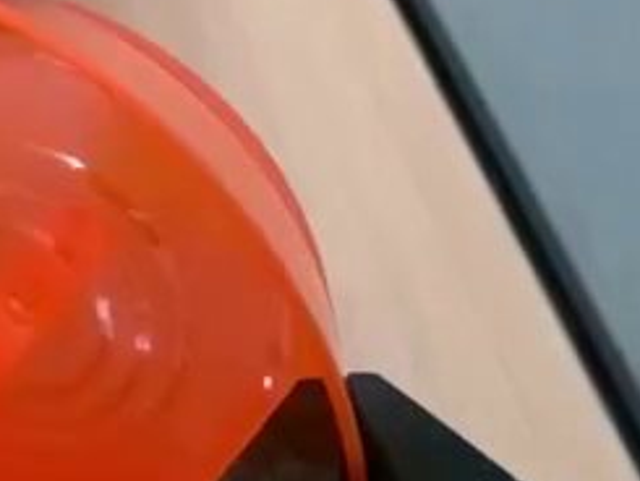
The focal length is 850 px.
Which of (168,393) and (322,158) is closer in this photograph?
(168,393)

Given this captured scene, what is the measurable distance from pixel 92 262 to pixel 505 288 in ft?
0.451

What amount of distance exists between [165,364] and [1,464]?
0.034 m

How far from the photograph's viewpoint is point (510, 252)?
0.783ft

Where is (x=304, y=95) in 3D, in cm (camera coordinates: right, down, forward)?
(-0.5, -4.2, 24.7)

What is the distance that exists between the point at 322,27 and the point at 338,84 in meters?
0.020

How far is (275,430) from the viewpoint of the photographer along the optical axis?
0.281 feet

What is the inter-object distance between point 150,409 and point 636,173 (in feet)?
4.144

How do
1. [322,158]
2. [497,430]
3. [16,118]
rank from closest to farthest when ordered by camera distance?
[16,118], [497,430], [322,158]

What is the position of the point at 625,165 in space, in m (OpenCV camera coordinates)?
(0.448, -0.109, 1.291)

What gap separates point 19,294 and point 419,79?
0.155 m

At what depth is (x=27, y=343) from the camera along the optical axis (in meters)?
0.130

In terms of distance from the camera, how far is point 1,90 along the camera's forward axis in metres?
0.121

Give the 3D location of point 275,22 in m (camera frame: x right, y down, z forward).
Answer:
(-0.014, -0.065, 0.254)

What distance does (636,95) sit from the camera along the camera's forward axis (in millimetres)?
1334

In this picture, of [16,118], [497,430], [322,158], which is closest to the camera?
[16,118]

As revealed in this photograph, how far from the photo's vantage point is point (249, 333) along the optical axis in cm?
12.5

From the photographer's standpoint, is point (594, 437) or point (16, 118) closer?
point (16, 118)

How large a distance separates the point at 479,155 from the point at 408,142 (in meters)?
0.022

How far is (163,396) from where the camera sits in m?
0.129

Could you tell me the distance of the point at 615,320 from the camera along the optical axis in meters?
1.204

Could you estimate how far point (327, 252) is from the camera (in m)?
0.233
